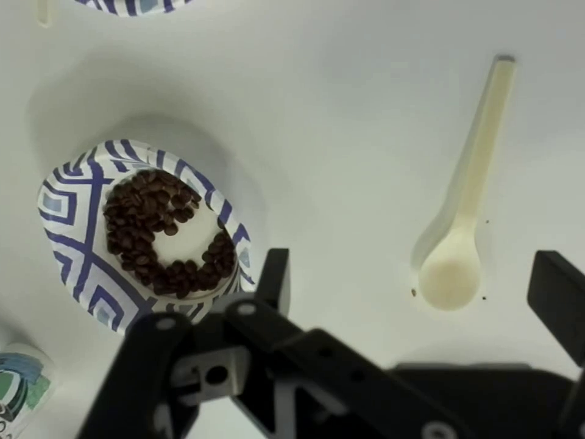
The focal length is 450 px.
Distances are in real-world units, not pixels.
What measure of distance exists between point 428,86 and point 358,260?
0.12 metres

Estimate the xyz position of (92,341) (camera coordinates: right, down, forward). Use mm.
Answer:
(-170, 105, 396)

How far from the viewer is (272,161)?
27.3cm

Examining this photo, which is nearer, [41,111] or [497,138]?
[497,138]

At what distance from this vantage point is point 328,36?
0.23 metres

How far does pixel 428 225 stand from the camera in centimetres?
26.1

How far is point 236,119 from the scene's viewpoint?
0.881 feet

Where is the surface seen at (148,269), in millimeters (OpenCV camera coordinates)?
(-102, 36, 330)

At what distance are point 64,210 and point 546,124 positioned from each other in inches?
11.43

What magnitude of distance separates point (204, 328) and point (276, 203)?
173mm

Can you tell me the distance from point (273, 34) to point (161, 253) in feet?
0.57

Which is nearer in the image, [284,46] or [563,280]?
[563,280]

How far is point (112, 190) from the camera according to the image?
313 mm

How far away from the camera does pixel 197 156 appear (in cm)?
28.6

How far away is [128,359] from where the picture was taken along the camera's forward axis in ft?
0.32

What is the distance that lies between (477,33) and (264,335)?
18.6cm

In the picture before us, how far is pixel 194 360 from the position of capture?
0.357 feet

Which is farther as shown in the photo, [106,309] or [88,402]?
[88,402]

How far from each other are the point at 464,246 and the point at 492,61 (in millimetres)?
103

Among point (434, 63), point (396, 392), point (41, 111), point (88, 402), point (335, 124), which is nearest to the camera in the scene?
point (396, 392)

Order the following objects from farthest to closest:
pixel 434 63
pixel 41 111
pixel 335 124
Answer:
pixel 41 111
pixel 335 124
pixel 434 63

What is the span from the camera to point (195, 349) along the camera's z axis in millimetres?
110

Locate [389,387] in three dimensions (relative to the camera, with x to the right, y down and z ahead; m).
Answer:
(0.017, 0.030, 0.079)
